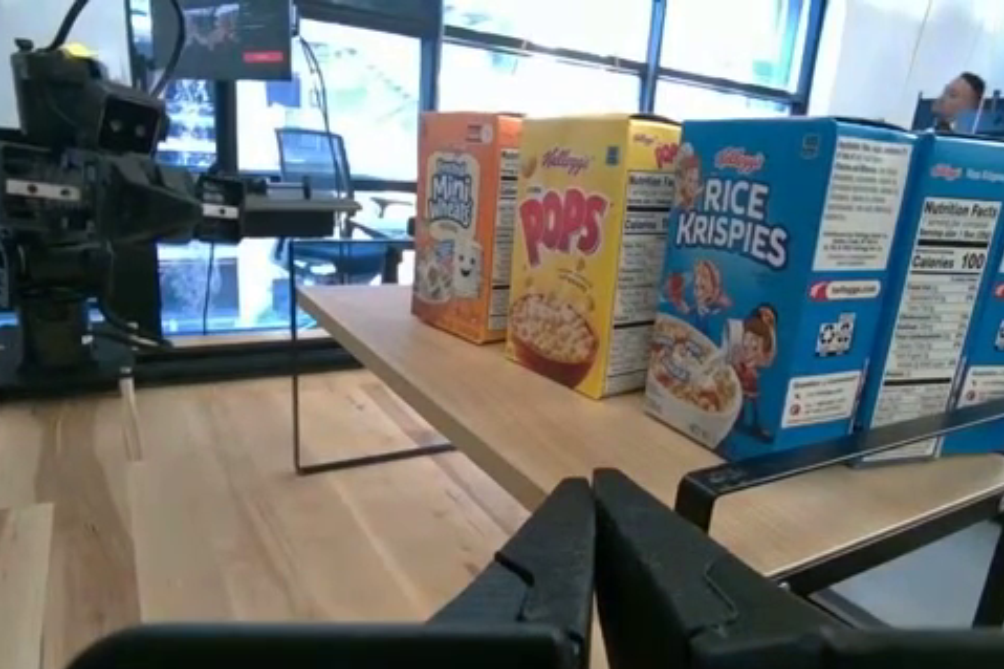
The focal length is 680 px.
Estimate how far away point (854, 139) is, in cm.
20.8
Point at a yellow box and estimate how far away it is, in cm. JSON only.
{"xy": [598, 181], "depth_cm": 28.4}
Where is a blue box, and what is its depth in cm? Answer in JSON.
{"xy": [791, 181], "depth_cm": 21.7}
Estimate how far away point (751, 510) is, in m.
0.22
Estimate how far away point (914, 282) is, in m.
0.24
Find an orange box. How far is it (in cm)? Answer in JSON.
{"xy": [468, 139], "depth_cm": 35.5}
